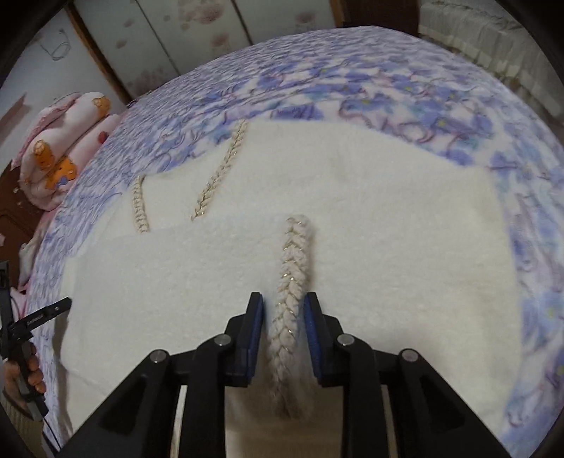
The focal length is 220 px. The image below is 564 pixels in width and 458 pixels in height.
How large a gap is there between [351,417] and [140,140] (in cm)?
63.0

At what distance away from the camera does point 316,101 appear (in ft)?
0.744

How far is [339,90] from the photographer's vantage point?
0.793 feet

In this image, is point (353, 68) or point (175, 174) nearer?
point (175, 174)

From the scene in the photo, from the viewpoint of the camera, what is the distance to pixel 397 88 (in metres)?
0.229

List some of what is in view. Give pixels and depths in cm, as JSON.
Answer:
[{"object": "cardigan", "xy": [387, 211], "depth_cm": 13.8}]

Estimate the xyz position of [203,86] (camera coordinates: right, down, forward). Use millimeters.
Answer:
(-248, -486, 509)

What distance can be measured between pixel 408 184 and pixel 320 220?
77 mm

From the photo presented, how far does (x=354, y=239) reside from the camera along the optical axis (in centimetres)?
13.7

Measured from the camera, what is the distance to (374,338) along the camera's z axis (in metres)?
0.105

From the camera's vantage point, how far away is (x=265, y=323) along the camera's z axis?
110mm

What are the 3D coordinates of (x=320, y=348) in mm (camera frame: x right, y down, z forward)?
(14, 39, 73)

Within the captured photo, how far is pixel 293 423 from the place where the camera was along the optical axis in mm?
81

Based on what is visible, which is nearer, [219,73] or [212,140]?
[212,140]

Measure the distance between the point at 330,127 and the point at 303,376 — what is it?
20.5cm

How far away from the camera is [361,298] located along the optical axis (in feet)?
0.389

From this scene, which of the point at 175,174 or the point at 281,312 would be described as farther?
the point at 175,174

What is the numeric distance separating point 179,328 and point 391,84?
40.3 cm
